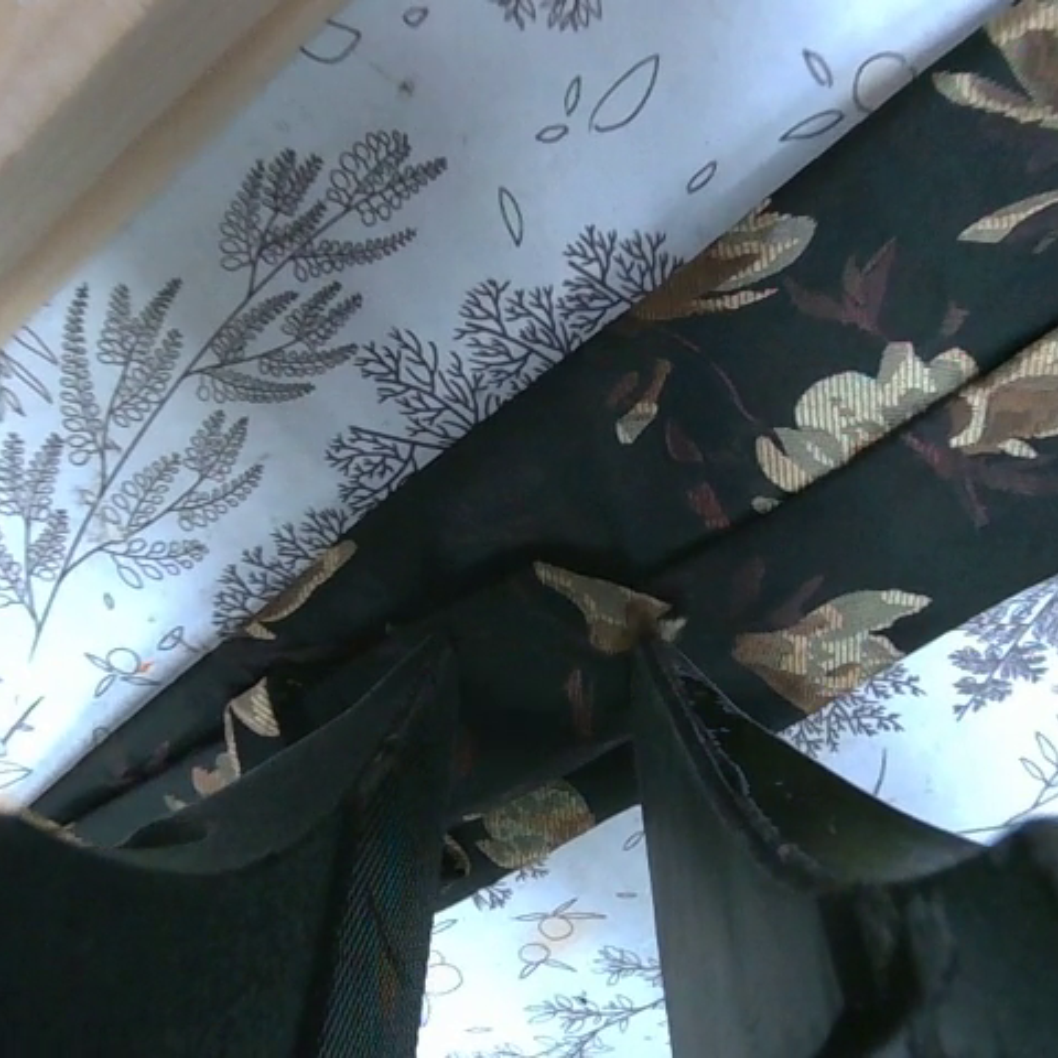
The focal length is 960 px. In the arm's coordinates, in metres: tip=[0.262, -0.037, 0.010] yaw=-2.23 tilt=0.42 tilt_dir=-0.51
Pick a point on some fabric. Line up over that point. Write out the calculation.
Fabric: at (1032, 329)
Where the gripper would land: (547, 649)
Error right in the picture: about 0.066 m
Error up in the picture: about 0.051 m
Picture right, in the arm's axes = (cos(yaw), sin(yaw)) = (cos(-2.23), sin(-2.23)) = (-0.612, -0.790)
Picture up, in the arm's axes = (-sin(yaw), cos(yaw)) = (0.790, -0.612)
Move = error right * picture right + error up * picture up = 0.066 * (-0.612, -0.790) + 0.051 * (0.790, -0.612) = (0.000, -0.083) m
Goal = tip + move = (0.262, -0.037) + (0.000, -0.083) = (0.262, -0.120) m
Length of the move = sqrt(0.000^2 + (-0.083)^2) = 0.083 m
Lined up to begin with (within 0.02 m)? 0.083 >= 0.02, so no
